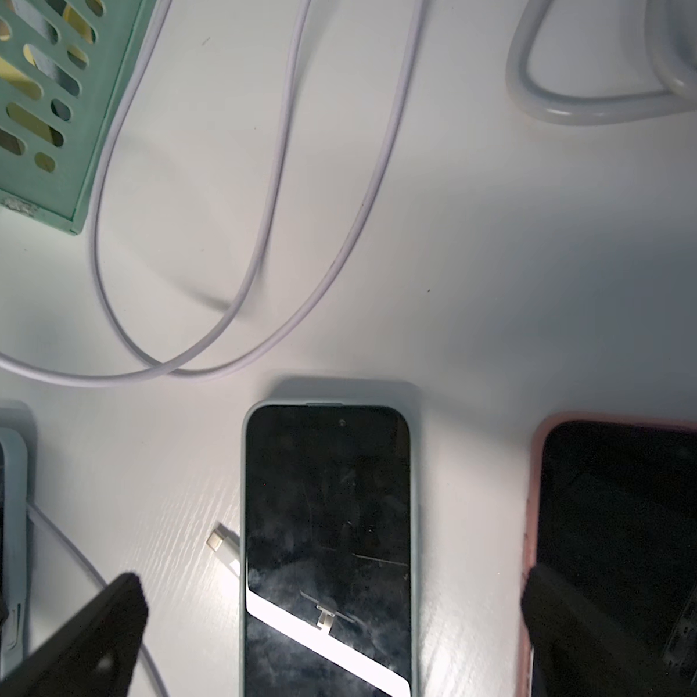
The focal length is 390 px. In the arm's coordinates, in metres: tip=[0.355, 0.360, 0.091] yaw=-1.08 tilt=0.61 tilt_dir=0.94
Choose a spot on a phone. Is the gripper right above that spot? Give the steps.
Phone: pixel (327, 528)
Spot straight below the gripper: (372, 508)
Offset right in the image ≈ -0.019 m
Offset up in the image ≈ -0.009 m
Image right, in the arm's axes = (cos(yaw), sin(yaw)) = (cos(-1.08), sin(-1.08)) = (0.471, -0.882)
Image up, in the arm's axes = (-sin(yaw), cos(yaw)) = (0.882, 0.471)
Move = offset right · image right + offset up · image up = -0.019 · (0.471, -0.882) + (-0.009) · (0.882, 0.471) = (-0.017, 0.013) m
New position = tip + move = (0.355, 0.360) + (-0.017, 0.013) = (0.338, 0.373) m
Length of the move = √((-0.017)² + 0.013²) = 0.021 m
Lined up (within 0.02 m)? 0.021 ≥ 0.02, so no
